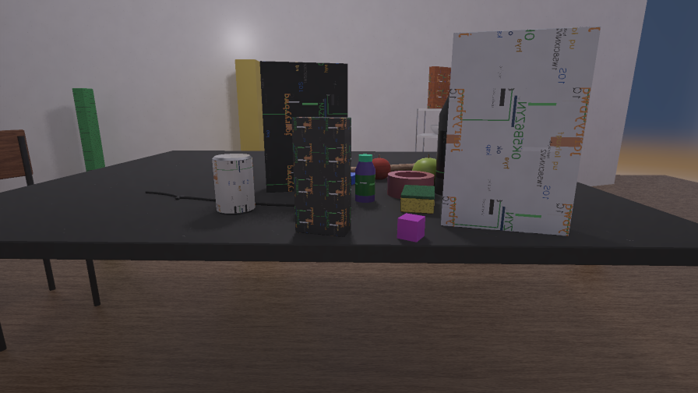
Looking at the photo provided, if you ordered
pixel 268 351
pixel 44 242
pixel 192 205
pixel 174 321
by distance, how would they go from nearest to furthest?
pixel 44 242
pixel 192 205
pixel 268 351
pixel 174 321

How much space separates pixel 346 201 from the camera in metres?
0.582

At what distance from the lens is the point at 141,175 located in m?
1.106

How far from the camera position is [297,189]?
0.589 meters

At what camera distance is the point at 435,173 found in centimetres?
87.9

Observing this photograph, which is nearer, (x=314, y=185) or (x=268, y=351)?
(x=314, y=185)

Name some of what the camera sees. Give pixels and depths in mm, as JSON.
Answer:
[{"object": "sponge", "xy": [417, 199], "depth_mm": 713}, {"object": "bottle", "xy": [364, 179], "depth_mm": 785}, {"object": "can", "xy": [234, 183], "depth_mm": 686}]

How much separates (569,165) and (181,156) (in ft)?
4.616

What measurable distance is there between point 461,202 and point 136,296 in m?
1.894

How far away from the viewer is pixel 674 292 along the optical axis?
1964 millimetres

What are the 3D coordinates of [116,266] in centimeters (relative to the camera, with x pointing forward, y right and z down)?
(226.7, -144.0, 43.2)

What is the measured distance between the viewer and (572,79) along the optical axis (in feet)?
1.780

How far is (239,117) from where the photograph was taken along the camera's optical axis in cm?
263.2

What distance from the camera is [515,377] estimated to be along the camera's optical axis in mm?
1349

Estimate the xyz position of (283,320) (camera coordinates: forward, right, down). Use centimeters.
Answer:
(169.7, -30.5, 57.6)

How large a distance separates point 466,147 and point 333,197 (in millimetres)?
235

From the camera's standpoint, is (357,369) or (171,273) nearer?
(357,369)

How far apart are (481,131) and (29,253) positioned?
736 mm
